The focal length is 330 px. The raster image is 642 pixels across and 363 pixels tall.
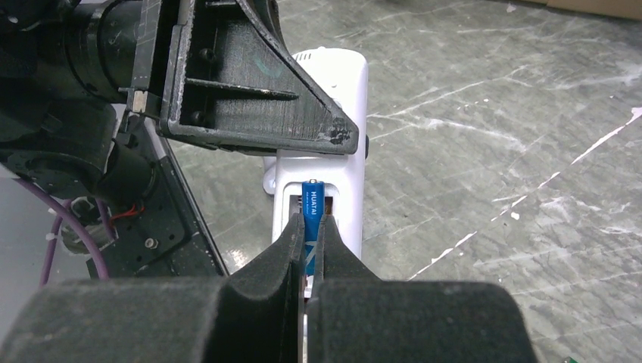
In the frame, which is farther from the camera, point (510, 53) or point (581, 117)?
point (510, 53)

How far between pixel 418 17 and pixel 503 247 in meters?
0.295

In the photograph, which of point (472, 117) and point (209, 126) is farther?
point (472, 117)

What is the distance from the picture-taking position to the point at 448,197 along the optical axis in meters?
0.314

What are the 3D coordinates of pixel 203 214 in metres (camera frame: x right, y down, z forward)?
(-0.135, 0.038, 0.359)

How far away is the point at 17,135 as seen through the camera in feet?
0.691

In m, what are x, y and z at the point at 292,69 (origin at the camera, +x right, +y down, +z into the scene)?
(-0.016, -0.050, 0.148)

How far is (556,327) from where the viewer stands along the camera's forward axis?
0.257 meters

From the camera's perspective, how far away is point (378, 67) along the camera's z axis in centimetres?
39.1

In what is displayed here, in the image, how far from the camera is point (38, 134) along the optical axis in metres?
0.245

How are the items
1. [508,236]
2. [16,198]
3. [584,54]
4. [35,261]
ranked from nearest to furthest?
[508,236] < [584,54] < [35,261] < [16,198]

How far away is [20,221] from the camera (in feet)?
1.301

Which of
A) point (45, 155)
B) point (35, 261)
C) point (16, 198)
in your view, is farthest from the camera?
point (16, 198)

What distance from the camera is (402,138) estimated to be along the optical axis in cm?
34.8

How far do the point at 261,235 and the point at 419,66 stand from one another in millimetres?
261

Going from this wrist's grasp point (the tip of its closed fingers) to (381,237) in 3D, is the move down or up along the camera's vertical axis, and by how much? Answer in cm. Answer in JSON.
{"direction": "down", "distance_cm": 3.5}

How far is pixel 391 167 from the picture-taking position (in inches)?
13.28

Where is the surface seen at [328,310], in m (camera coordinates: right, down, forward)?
(0.000, 0.012, 0.031)

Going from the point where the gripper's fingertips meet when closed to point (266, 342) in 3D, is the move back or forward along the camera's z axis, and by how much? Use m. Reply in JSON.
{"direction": "back", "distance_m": 0.093}

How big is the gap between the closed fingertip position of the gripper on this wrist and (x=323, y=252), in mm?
53

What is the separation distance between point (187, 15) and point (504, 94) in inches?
12.63

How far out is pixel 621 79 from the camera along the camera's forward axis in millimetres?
327

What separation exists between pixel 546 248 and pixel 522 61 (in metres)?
0.205

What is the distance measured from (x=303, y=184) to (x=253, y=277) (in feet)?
0.240

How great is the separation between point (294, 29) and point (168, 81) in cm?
33.9

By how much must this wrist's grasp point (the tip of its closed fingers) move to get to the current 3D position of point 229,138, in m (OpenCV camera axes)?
(-0.038, -0.037, -0.003)

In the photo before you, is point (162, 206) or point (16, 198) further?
point (16, 198)
